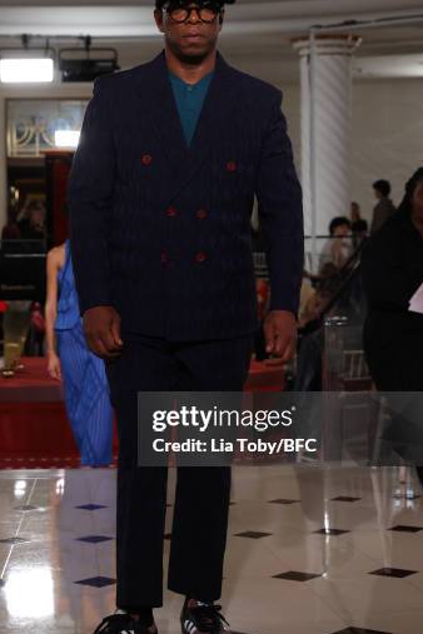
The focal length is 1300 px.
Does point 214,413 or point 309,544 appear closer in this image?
point 214,413

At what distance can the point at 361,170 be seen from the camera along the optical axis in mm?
22424

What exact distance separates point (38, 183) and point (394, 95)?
247 inches

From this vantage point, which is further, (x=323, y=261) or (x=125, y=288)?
(x=323, y=261)

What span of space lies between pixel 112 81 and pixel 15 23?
461 inches

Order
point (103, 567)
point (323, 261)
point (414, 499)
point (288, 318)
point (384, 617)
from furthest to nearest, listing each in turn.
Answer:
point (323, 261)
point (414, 499)
point (103, 567)
point (384, 617)
point (288, 318)

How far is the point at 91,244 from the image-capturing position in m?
3.19

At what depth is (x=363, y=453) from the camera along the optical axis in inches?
257

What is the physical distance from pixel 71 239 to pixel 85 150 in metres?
0.22

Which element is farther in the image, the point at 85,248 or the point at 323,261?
the point at 323,261

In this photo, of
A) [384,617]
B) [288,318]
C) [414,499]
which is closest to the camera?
[288,318]

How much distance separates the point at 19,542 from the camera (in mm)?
5081

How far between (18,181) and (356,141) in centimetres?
584

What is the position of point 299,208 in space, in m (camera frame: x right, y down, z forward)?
(0.22, -0.27, 3.28)

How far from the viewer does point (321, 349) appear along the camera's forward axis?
7.69 metres

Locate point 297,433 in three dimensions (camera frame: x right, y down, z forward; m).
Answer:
(0.24, 0.33, 3.70)

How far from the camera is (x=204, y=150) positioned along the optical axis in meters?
3.22

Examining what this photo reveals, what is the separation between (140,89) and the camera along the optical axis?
325cm

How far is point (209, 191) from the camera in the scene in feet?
10.5

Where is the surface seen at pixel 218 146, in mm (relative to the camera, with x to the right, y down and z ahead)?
(17, -422, 3224)

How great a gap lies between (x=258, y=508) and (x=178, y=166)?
2954 millimetres

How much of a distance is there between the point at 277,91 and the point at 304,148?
470 inches

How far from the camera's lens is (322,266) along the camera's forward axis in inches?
526
